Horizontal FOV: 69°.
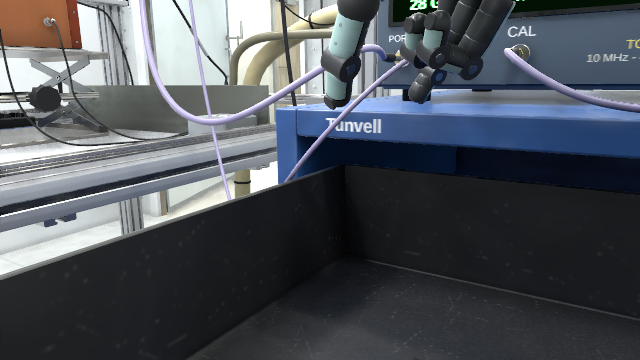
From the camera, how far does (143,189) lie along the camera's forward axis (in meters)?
0.56

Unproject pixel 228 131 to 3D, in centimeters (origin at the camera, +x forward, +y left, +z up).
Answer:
(75.2, 14.8, 7.8)

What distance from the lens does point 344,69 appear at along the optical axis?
26.0 cm

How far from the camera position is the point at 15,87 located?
7.766 feet

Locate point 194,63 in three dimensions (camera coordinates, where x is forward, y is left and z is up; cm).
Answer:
(334.1, 90.1, 83.6)

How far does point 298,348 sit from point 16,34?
34.33 inches

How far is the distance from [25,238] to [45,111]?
2018 millimetres

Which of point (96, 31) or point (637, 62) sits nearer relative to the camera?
point (637, 62)

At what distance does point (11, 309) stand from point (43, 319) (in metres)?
0.01

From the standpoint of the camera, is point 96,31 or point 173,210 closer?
point 96,31

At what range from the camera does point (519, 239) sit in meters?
0.35

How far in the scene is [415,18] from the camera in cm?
26.2

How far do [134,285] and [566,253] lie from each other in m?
0.29

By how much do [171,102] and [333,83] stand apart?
0.640ft

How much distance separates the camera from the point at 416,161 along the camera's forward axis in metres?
0.62

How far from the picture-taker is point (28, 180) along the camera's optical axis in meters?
0.47

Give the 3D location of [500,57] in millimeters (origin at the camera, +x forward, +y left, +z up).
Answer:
(383, -148, 101)

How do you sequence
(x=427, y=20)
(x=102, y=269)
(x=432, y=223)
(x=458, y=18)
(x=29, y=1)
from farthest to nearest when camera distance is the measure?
(x=29, y=1) → (x=432, y=223) → (x=458, y=18) → (x=427, y=20) → (x=102, y=269)

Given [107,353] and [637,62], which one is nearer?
[107,353]

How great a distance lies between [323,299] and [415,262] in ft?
0.31

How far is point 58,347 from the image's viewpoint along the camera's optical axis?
8.27 inches

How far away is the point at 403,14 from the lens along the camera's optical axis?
41.6 centimetres

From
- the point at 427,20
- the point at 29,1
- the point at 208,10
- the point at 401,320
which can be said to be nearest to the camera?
the point at 427,20
